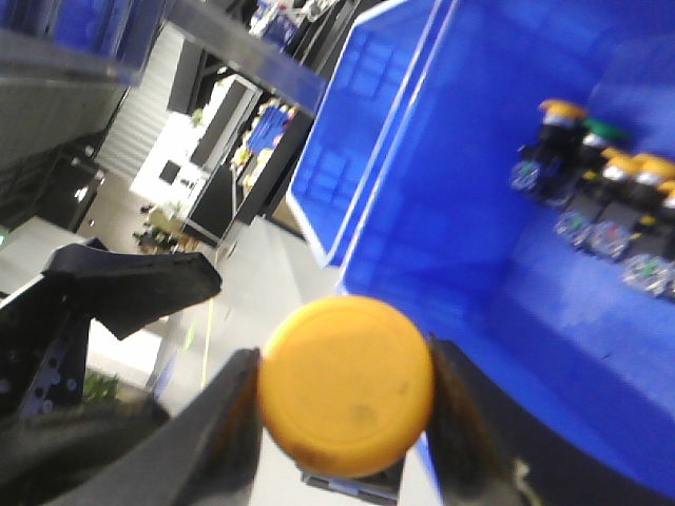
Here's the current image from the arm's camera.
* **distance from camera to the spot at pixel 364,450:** 4 in.
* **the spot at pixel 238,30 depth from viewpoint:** 34 in.
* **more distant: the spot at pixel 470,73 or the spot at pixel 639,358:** The spot at pixel 470,73.
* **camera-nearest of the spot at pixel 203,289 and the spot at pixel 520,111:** The spot at pixel 203,289.
